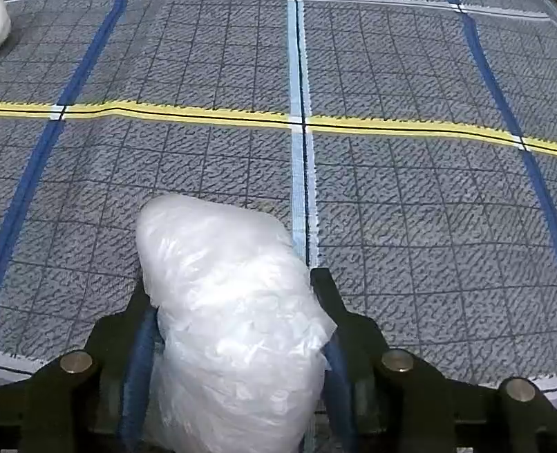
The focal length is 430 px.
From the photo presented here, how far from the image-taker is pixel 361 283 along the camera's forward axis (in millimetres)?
131

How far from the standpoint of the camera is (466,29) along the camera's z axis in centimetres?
21.1

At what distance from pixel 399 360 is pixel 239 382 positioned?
1.28 inches

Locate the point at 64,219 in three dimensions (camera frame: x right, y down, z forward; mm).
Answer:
(-73, -1, 134)

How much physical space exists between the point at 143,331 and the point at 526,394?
0.081 meters

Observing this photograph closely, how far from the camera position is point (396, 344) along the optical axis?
12.0 cm

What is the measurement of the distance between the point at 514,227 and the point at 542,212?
0.062 feet

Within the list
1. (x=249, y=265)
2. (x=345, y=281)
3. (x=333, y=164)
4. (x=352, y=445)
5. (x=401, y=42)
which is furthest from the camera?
(x=401, y=42)

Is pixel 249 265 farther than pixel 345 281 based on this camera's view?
No

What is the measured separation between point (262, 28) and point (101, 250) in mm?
141

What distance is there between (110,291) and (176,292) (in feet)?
0.141

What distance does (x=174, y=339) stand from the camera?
8.7cm

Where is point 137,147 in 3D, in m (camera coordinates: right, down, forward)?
(-0.053, -0.029, 0.153)

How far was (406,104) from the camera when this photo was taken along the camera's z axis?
0.578 ft

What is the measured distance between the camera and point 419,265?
135 millimetres

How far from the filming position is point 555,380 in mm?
113

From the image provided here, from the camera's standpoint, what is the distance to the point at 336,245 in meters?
0.137

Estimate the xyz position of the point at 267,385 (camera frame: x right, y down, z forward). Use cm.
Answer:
(-0.2, 3.1, 7.9)

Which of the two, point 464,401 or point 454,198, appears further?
point 454,198

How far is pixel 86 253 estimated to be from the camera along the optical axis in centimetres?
12.8

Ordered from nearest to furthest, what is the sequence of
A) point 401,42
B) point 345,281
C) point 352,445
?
point 352,445, point 345,281, point 401,42

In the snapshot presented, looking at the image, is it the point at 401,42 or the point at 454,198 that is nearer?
the point at 454,198

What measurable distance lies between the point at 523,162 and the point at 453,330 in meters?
0.088
